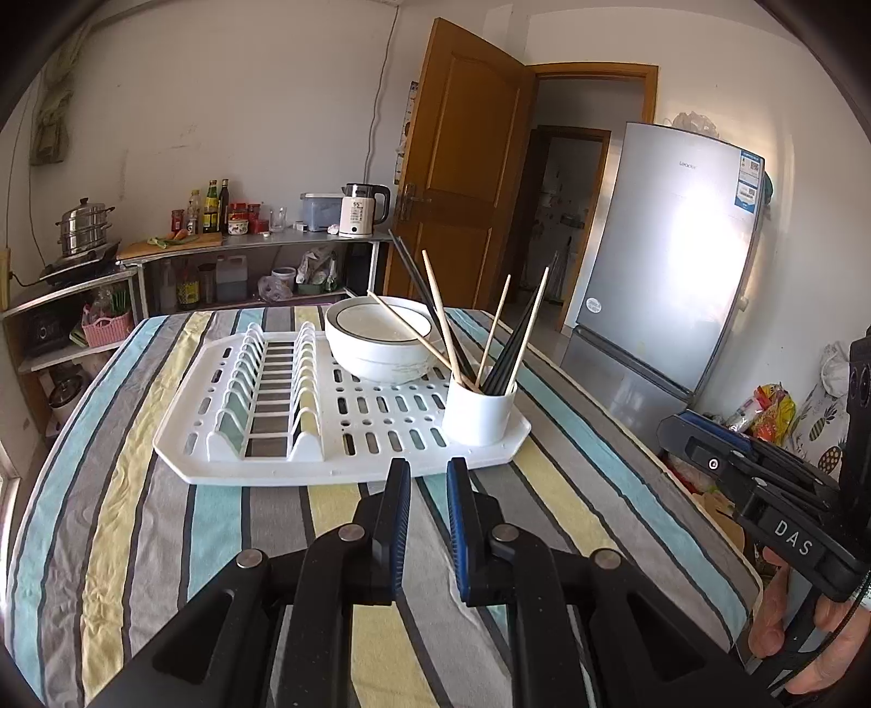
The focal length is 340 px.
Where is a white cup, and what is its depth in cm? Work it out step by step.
Pixel: (476, 419)
Edge pixels: (445, 405), (508, 417)
Size in pixels = sqrt((508 - 445)^2 + (417 - 405)^2) = 64 px
Actual size: about 6.4 cm
Depth = focal length * actual size / size in pixels = 340 * 6.4 / 64 = 34.0 cm
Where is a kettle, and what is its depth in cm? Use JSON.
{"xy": [358, 219], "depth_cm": 125.3}
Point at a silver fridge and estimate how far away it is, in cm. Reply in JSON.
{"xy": [669, 274], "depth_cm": 76.1}
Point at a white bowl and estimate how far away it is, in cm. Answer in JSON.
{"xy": [370, 345], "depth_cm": 34.3}
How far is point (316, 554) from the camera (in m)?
0.07
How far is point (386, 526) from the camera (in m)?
0.08
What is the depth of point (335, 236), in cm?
130.0
